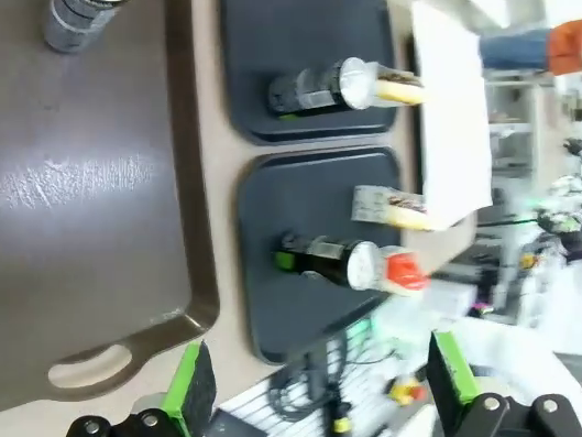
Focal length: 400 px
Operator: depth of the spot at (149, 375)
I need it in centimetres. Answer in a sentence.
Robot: Seen from the camera, the spot at (149, 375) lies at a depth of 36.9 centimetres.
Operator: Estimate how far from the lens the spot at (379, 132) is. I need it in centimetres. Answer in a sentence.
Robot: From the viewpoint of this photo, the spot at (379, 132) is 61.3 centimetres away.
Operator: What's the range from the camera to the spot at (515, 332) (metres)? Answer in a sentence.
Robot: The spot at (515, 332) sits 0.798 metres from the camera.
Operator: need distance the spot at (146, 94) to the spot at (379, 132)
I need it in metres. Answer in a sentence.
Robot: The vector from the spot at (146, 94) to the spot at (379, 132) has a length of 0.385 metres.
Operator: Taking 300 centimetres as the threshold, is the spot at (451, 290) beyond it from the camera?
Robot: nope
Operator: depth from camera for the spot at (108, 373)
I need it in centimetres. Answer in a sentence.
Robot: The depth of the spot at (108, 373) is 32.3 centimetres.
